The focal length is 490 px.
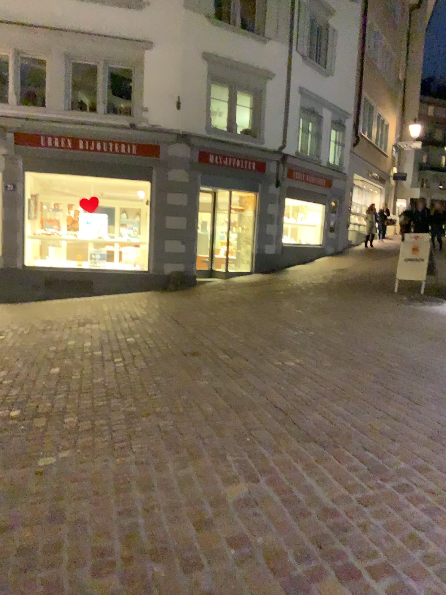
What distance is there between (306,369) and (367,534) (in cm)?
250

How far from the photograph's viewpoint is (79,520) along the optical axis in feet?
7.34

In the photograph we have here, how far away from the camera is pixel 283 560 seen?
189 cm

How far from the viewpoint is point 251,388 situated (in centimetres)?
403

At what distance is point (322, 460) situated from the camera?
8.77 ft

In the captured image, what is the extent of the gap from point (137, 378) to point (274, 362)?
1314mm

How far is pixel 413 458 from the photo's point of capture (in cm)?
264

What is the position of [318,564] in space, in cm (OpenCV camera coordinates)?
(36, 103, 185)

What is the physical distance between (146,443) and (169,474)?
0.45 meters

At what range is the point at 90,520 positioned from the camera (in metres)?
2.23

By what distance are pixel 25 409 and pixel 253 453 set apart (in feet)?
6.63

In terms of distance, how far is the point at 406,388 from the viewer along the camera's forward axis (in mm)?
3812

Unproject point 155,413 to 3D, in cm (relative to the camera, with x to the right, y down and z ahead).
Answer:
(-48, 89, 357)

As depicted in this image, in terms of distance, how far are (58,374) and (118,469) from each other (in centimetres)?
239

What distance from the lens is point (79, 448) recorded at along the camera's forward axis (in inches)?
119

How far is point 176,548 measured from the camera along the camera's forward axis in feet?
6.57

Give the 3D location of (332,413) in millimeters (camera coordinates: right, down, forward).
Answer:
(749, 835, 3352)
